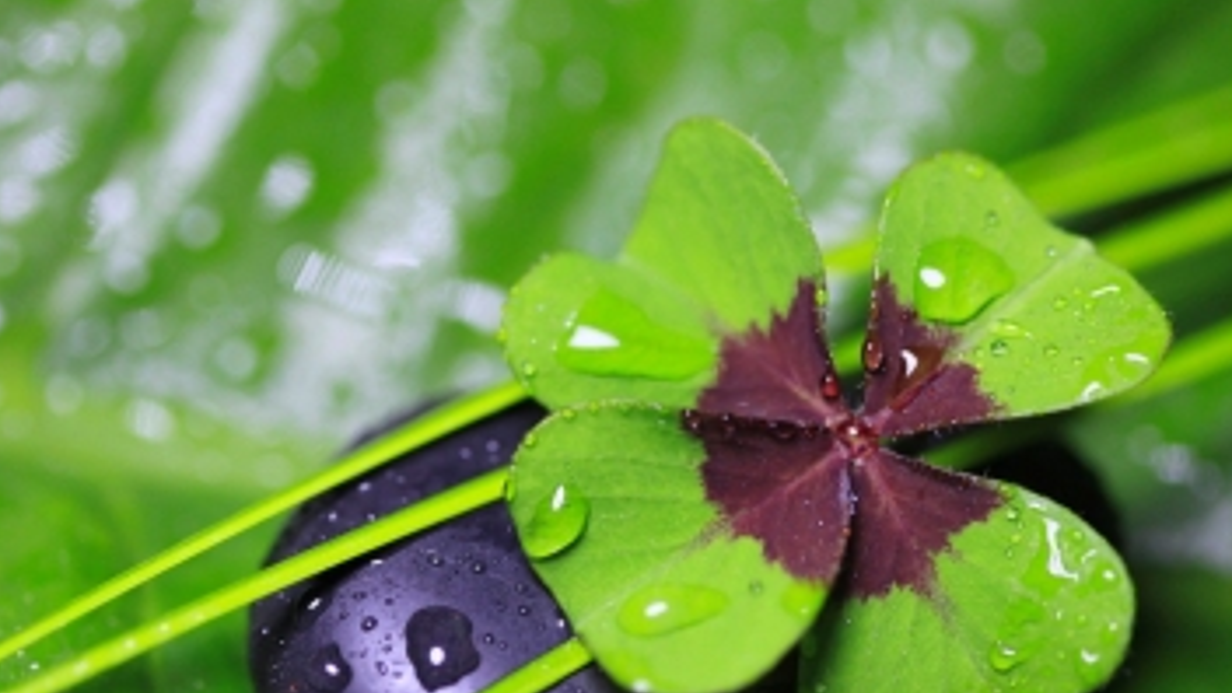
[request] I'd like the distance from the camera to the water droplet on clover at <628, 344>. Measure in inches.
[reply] 6.6 in
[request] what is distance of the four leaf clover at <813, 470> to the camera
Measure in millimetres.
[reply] 160 mm
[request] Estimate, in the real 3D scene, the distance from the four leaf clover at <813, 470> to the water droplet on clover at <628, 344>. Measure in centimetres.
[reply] 1.6 cm
